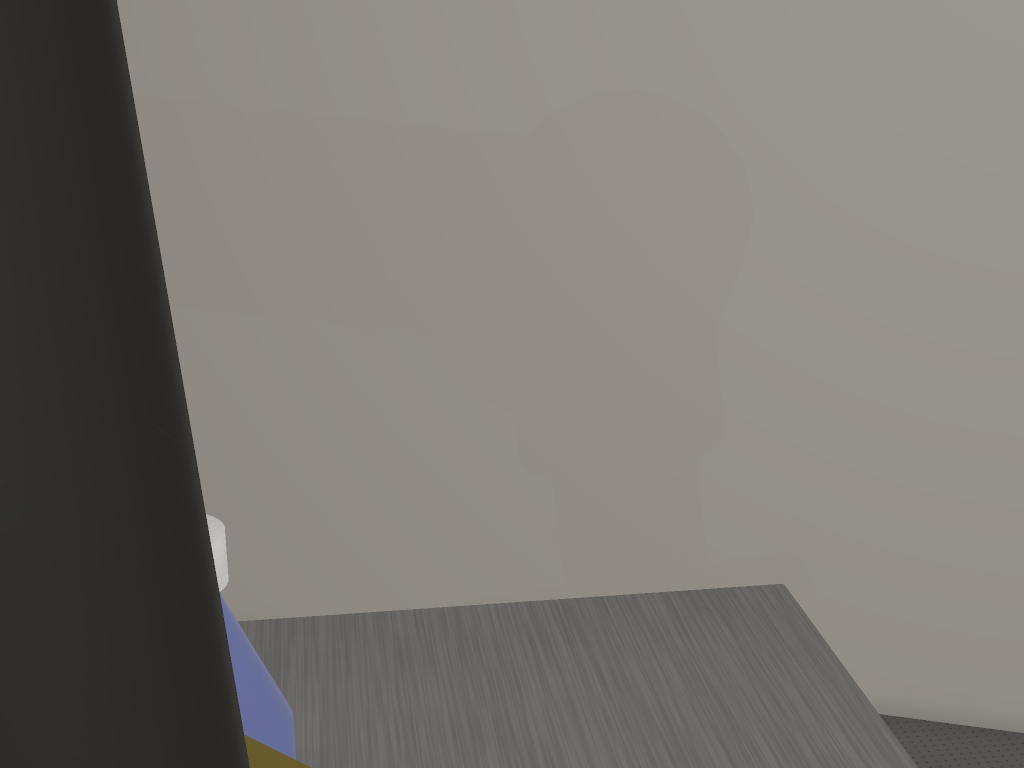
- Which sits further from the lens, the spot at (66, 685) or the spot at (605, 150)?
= spot at (605, 150)
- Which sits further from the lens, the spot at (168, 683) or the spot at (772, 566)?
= spot at (772, 566)
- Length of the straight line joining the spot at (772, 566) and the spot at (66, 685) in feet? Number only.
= 7.6
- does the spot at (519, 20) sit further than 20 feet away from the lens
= No.
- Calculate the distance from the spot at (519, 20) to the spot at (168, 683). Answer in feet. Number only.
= 7.2
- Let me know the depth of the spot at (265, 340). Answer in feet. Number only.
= 8.7
